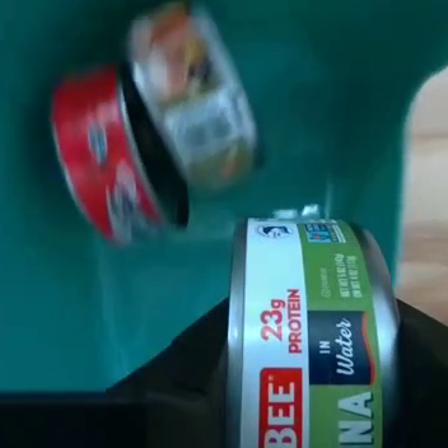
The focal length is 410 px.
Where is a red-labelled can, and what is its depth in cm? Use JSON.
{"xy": [113, 192], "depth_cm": 18.6}
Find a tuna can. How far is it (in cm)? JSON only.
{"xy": [312, 401], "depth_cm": 7.2}
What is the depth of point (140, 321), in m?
0.28
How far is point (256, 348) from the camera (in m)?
0.07
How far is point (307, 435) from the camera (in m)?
0.07
